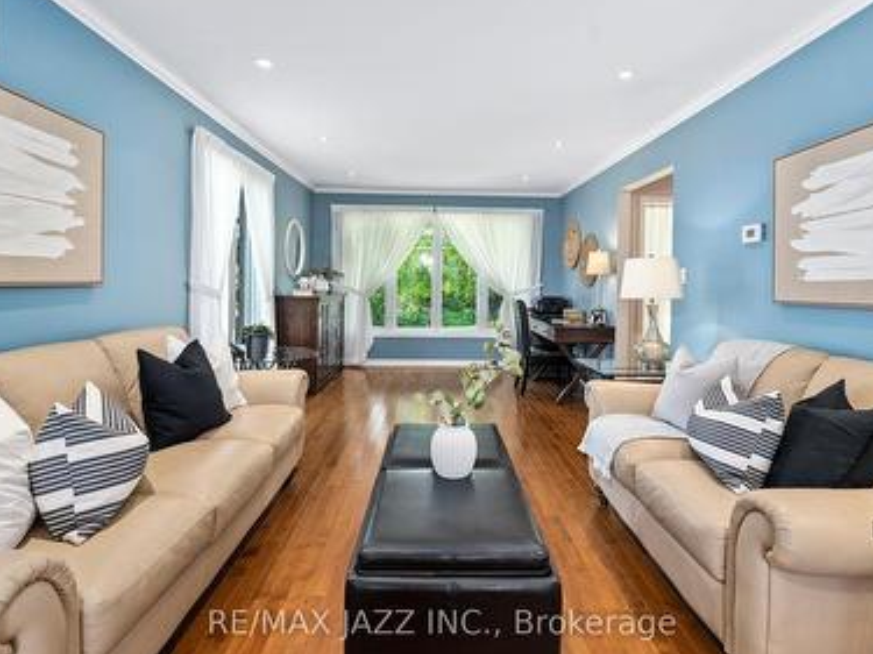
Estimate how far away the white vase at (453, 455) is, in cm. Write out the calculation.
Edges: (453, 425), (453, 480)
True span ≈ 22.2 cm
Apparent span = 480 - 425 = 55 px
Focal length ≈ 520 px
Distance from the camera = focal length * true span / apparent span = 520 * 22.2 / 55 = 209.9 cm
